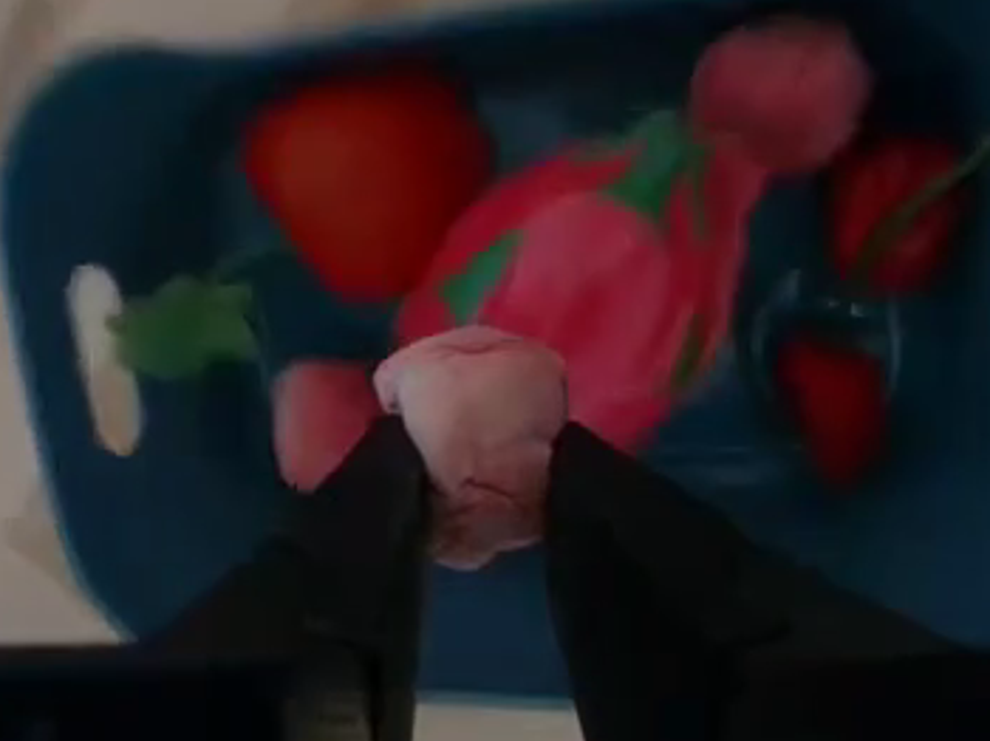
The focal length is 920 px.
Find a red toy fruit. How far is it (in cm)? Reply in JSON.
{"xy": [366, 148], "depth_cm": 15.1}
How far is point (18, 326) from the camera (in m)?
0.146
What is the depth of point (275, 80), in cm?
15.3
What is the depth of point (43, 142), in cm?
14.1
